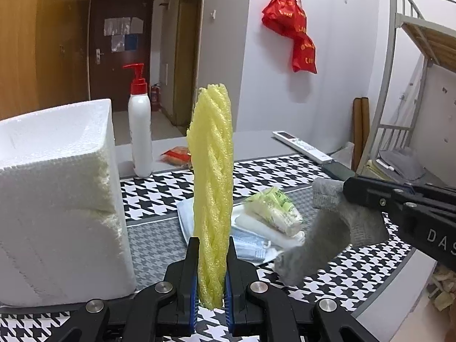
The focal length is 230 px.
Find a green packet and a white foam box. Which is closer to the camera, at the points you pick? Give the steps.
Green packet: at (276, 211), depth ≈ 28.4 cm
White foam box: at (26, 209), depth ≈ 11.2 cm
Depths: 11.2 < 28.4
Closer to the camera: white foam box
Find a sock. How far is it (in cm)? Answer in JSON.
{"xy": [322, 242], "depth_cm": 17.3}
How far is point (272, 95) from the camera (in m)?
1.443
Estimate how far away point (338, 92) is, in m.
1.664
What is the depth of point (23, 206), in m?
0.110
